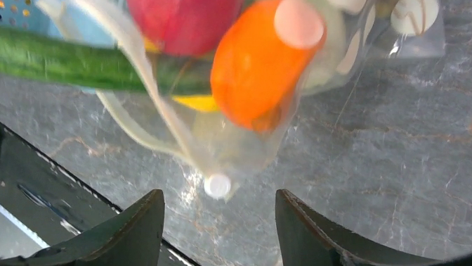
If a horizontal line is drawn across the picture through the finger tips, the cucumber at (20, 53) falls above it.
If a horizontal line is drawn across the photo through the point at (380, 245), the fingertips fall above it.
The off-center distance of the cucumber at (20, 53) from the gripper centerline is 11.0 centimeters to the left.
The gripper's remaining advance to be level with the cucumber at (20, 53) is 6.9 centimeters.
